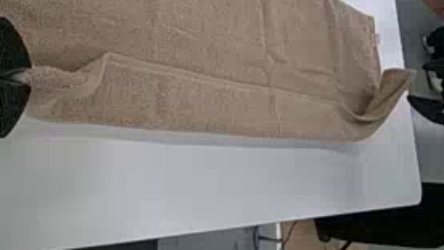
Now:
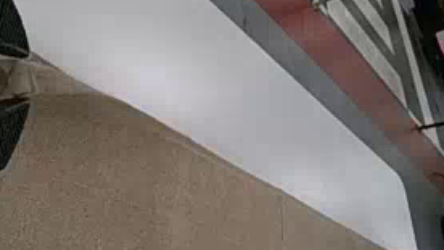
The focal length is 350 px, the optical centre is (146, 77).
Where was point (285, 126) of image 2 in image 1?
out of view
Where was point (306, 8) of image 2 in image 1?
out of view
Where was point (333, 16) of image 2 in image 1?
out of view
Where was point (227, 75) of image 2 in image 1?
out of view
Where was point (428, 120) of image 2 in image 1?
out of view
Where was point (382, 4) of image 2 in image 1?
out of view
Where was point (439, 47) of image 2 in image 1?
out of view
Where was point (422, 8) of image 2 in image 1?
out of view
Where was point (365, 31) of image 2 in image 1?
out of view
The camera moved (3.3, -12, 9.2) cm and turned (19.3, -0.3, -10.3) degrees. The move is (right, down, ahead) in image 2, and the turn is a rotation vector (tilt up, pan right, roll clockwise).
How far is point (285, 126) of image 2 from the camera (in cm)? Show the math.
Same point in image 1: out of view, so can't triangulate
Depth by eye ≈ 54.0 cm
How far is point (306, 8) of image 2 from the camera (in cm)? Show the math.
Same point in image 1: out of view, so can't triangulate
Depth by eye ≈ 322.9 cm
